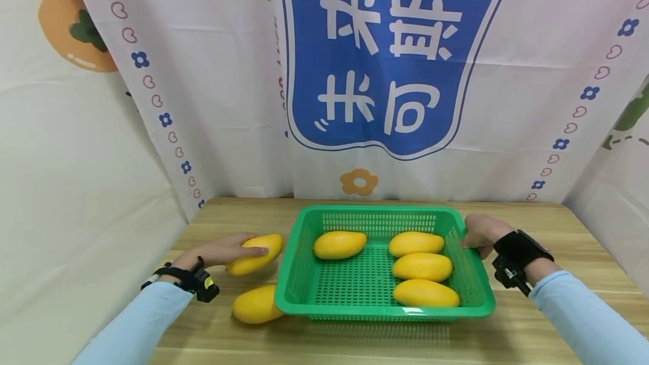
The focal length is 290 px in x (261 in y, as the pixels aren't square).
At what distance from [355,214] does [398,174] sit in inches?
7.75

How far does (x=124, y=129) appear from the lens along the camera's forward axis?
60.0 centimetres

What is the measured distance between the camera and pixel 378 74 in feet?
1.84

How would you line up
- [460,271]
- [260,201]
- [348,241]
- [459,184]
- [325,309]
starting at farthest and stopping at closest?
[260,201] → [459,184] → [348,241] → [460,271] → [325,309]

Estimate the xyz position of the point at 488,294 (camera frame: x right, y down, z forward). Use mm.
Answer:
(257, 196, 430)

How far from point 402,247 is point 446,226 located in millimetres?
112

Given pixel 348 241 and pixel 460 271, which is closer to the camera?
pixel 460 271

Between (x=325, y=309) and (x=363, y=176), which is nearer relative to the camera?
(x=325, y=309)

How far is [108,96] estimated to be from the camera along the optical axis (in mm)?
569

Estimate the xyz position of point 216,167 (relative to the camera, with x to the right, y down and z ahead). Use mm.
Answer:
(-278, -44, 796)

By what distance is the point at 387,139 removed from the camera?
2.231 ft

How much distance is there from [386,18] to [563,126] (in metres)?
0.51

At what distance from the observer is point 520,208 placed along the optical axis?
0.72 meters

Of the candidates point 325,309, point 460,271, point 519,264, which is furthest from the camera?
point 460,271

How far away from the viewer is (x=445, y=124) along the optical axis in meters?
0.65

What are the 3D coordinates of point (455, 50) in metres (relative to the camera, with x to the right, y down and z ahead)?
(0.251, -0.283, 0.537)

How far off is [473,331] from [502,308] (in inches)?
3.17

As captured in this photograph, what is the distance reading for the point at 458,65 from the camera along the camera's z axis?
561 millimetres

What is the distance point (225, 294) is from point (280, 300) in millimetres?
186

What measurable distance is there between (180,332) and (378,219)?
434 mm

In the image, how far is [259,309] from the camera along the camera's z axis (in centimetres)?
51.4

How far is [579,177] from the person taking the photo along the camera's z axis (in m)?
0.69

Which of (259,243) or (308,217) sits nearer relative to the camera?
(259,243)
